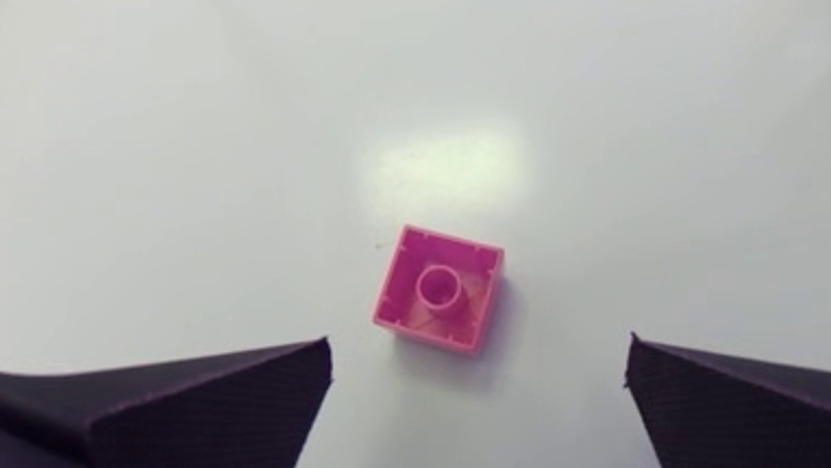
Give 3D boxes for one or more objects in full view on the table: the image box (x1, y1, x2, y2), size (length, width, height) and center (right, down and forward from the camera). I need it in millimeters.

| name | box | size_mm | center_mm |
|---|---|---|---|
| pink plastic block | [374, 226, 505, 355] | [33, 32, 22] | [8, 19, 154] |

